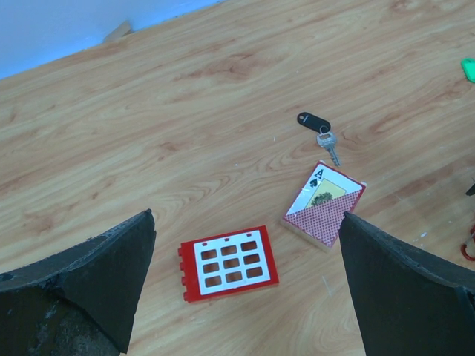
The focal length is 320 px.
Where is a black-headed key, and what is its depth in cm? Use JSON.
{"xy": [314, 121], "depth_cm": 44.6}
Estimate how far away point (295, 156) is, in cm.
42.8
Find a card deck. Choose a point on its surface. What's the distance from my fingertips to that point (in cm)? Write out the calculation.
Where the fingertips would meet: pixel (246, 218), depth ≈ 14.9 cm
Card deck: pixel (323, 204), depth ≈ 37.6 cm
Ahead = object depth - fingertip depth = 37.6 - 14.9 = 22.7 cm
Right of the fingertips ≈ 8.7 cm
Down from the fingertips ≈ 1.0 cm
Straight-line distance = √(ahead² + right² + down²) = √(22.7² + 8.7² + 1.0²) = 24.3 cm
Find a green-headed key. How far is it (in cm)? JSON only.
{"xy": [473, 70], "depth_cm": 47.3}
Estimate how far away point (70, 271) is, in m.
0.08
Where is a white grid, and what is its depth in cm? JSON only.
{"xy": [228, 263], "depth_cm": 33.9}
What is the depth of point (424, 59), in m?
0.49
